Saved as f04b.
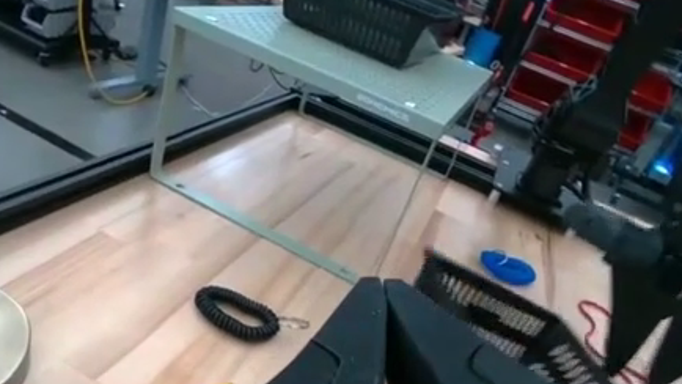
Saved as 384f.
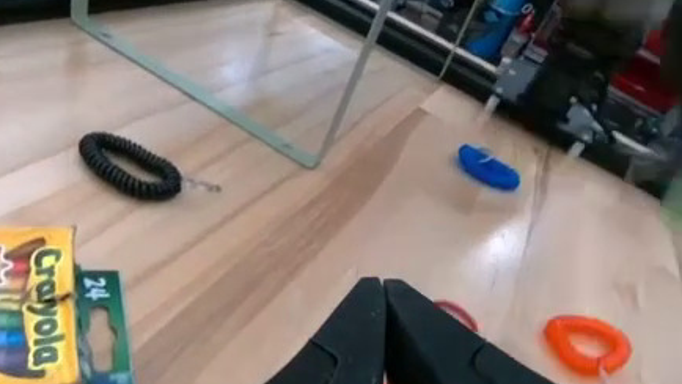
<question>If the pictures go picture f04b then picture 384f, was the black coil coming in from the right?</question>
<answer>yes</answer>
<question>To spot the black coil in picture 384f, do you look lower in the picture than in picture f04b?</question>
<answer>no</answer>
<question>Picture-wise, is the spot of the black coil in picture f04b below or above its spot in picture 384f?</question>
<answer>below</answer>
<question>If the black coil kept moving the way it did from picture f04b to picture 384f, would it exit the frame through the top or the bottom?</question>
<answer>the top</answer>
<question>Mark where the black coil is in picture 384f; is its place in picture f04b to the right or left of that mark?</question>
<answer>right</answer>
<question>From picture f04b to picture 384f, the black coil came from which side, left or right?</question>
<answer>right</answer>
